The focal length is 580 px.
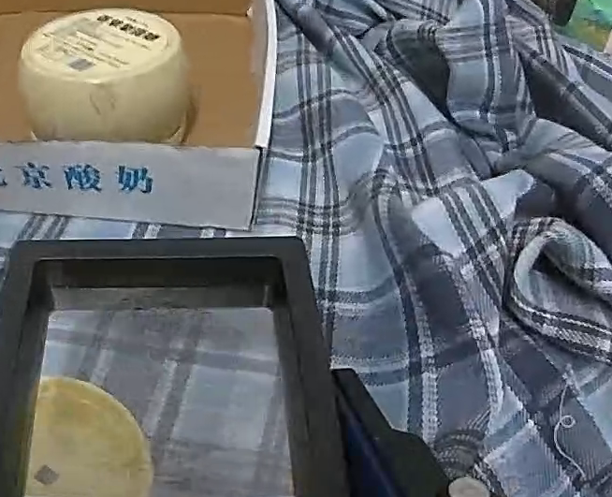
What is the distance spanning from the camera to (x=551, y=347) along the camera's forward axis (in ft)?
0.621

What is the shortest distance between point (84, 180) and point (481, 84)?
189 millimetres

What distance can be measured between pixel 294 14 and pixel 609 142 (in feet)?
0.602

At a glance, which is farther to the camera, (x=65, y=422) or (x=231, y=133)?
(x=231, y=133)

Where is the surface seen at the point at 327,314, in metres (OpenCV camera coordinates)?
(0.008, 0.022, 0.196)

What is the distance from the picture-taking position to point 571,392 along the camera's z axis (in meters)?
0.176

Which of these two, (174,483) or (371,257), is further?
(371,257)

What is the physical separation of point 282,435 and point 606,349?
0.453 feet

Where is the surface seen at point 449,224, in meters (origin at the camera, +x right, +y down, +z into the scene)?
(0.051, -0.008, 0.199)

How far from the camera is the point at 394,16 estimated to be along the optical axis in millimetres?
304

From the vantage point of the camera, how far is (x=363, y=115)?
0.243 meters

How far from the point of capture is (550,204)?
0.211 meters

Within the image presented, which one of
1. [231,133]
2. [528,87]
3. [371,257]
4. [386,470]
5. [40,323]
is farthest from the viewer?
[528,87]

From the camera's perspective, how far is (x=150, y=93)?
203 mm

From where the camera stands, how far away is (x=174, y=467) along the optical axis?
0.315 feet

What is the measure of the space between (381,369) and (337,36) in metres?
0.184

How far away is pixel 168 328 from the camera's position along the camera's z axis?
130mm
